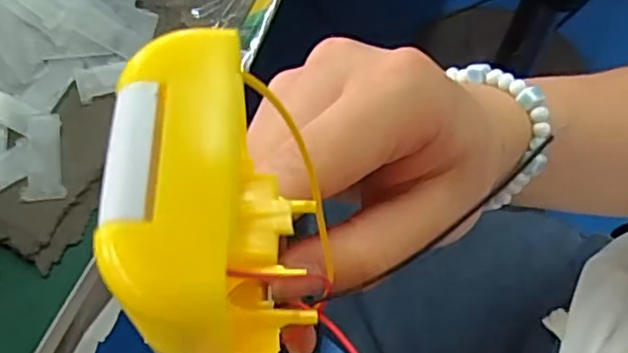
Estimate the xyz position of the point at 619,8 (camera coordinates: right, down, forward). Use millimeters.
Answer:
(720, -395, 1592)

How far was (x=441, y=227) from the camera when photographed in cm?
19.4

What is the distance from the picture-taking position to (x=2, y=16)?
1.165 feet

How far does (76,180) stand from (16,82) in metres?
0.07

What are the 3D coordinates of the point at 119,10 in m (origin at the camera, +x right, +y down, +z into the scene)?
(-0.116, -0.098, 0.382)

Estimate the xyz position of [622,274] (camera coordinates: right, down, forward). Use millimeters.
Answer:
(196, 63, 421)

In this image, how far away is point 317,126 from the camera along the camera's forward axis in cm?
17.2

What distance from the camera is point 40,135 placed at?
343 mm

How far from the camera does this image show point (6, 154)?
33.7 centimetres

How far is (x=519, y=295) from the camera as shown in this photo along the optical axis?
18.54 inches

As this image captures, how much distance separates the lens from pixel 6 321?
0.30 m

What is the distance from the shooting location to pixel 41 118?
344 mm

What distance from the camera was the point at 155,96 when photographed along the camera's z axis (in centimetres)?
8.1

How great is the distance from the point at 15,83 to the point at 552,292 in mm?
378
